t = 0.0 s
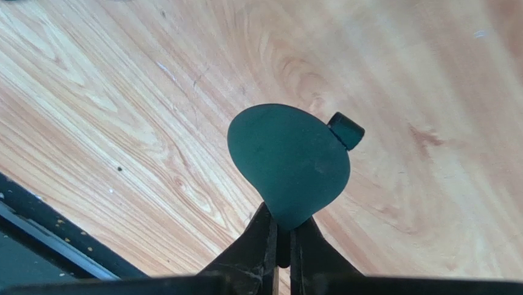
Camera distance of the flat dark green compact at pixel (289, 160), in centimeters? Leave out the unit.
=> 11.8
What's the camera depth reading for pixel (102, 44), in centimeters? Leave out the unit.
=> 19.6
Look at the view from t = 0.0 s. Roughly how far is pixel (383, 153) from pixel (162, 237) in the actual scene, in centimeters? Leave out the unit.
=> 14.9
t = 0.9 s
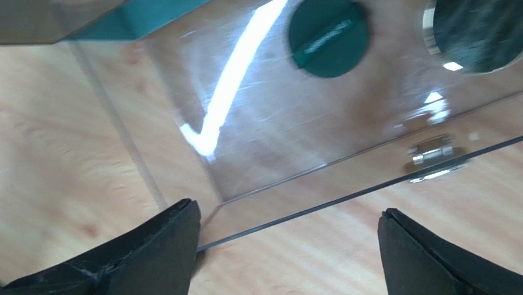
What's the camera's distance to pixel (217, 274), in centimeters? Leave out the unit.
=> 33.2
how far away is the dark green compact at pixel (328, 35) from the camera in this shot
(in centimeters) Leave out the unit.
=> 24.4
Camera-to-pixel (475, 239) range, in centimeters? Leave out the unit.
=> 26.8
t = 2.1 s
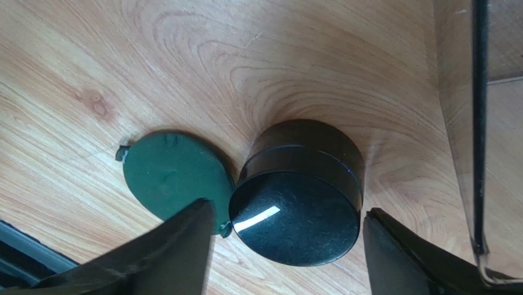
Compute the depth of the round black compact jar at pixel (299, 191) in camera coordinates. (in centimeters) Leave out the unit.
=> 12.3
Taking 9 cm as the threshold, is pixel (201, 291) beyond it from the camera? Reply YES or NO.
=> YES
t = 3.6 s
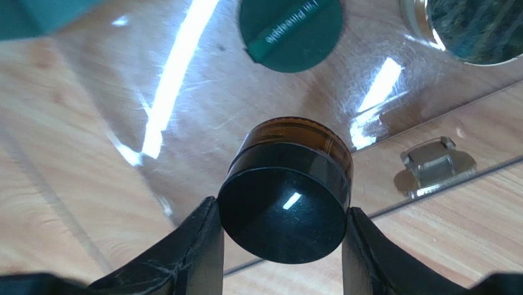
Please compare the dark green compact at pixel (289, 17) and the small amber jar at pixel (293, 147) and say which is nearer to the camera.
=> small amber jar
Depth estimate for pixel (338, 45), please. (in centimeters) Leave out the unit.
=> 21.1
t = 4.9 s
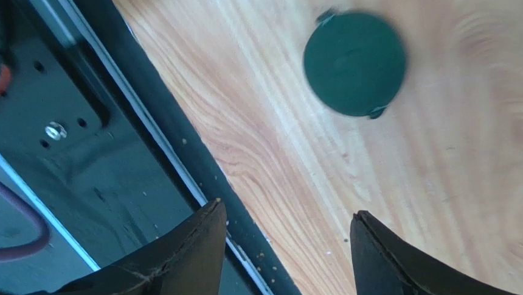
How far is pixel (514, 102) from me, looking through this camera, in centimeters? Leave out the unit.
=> 19.1
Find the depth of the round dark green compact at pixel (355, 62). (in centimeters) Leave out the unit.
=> 19.9
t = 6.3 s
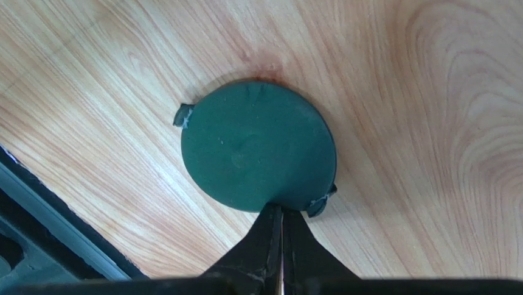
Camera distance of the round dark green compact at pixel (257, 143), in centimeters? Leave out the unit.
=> 12.9
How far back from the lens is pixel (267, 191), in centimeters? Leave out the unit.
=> 13.7
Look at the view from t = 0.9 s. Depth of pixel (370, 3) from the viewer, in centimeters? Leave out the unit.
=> 25.1
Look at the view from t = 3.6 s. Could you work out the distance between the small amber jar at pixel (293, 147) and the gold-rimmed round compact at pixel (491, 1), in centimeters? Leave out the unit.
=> 9.7
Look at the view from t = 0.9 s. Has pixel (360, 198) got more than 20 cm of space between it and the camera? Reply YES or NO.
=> YES
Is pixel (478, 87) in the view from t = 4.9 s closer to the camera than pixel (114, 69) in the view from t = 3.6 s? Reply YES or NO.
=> YES
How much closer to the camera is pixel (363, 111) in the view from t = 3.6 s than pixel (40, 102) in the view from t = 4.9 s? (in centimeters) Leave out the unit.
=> 4.6
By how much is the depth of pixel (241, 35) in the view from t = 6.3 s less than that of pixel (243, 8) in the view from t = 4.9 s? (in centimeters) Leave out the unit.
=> 9.3
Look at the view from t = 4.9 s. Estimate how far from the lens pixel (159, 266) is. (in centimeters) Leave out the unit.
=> 8.9
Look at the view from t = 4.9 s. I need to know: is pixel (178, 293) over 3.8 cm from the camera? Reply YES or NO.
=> YES
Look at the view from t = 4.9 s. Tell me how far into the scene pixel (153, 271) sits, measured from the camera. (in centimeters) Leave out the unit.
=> 8.6
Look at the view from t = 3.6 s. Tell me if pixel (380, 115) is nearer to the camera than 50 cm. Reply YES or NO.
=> YES
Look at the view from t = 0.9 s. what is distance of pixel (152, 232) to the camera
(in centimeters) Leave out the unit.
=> 11.3
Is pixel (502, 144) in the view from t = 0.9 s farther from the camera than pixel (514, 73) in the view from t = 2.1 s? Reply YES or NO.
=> YES
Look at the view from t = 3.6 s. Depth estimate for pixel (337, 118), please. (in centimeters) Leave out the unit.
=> 22.3
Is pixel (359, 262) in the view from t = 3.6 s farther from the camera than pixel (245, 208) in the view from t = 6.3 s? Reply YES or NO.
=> NO
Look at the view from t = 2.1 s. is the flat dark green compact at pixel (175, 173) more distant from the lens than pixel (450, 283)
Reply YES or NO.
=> YES
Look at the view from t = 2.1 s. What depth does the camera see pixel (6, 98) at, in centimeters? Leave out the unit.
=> 17.4
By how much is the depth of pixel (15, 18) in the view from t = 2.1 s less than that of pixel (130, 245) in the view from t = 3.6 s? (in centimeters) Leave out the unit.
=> 12.0
